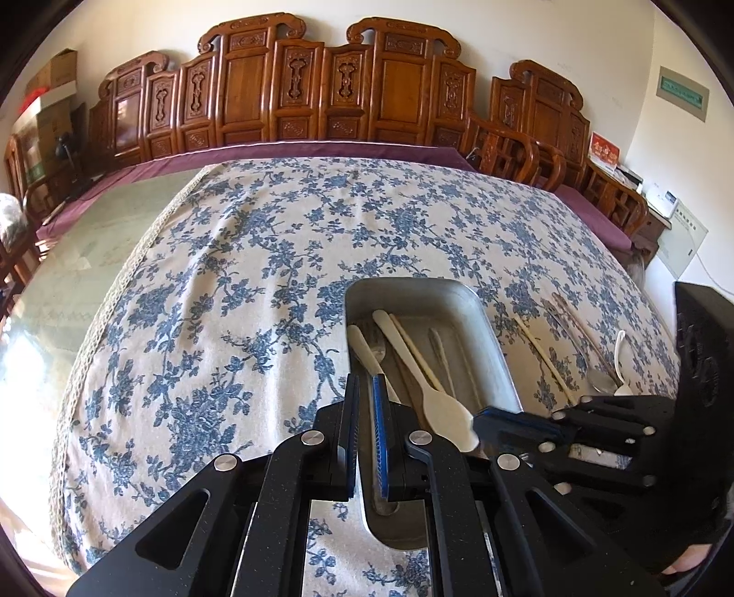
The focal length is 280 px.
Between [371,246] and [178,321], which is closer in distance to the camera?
[178,321]

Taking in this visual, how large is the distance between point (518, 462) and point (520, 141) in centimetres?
97.9

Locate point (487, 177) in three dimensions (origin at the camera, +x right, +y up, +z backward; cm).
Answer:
(32.2, 35.9, -63.8)

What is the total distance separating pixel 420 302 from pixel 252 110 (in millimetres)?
1248

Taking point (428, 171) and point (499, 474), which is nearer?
point (499, 474)

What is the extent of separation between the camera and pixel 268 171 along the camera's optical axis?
491mm

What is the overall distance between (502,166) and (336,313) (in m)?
0.940

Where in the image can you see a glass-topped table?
(69, 256)

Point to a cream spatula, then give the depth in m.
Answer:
(449, 419), 0.202 m

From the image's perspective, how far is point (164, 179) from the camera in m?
0.498

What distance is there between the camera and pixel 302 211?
406 mm

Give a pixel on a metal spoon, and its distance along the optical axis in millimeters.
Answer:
(596, 372), 256 millimeters

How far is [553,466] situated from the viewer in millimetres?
93

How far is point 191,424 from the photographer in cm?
18.8

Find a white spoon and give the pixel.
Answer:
(616, 357)

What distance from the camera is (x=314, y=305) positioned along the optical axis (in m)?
0.287

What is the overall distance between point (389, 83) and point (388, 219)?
1004 millimetres

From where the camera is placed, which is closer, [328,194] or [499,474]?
[499,474]

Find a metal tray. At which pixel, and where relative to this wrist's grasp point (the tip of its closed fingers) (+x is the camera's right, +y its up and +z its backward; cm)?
(493, 342), offset (10.3, 1.0, -8.1)

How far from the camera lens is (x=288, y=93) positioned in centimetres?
92.1

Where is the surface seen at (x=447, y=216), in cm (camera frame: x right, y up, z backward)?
(13.6, 16.1, -44.4)

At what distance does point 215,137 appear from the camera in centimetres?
98.3

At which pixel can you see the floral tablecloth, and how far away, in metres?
(257, 275), 0.307 metres
